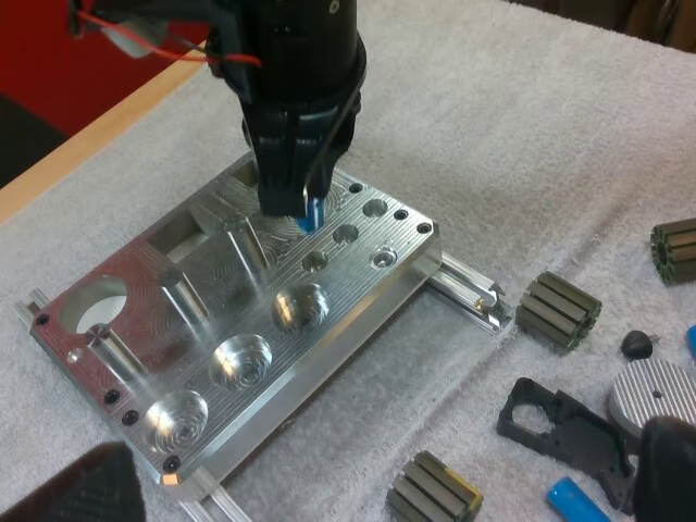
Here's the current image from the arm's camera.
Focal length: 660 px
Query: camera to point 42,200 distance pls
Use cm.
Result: 61.0 cm.
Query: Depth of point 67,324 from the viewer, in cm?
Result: 45.4 cm.
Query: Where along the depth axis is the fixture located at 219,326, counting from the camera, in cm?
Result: 42.5 cm.
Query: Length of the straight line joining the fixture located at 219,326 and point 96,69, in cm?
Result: 70.3 cm.
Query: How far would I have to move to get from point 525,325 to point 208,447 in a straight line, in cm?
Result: 21.4 cm.
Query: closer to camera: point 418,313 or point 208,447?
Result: Point 208,447.
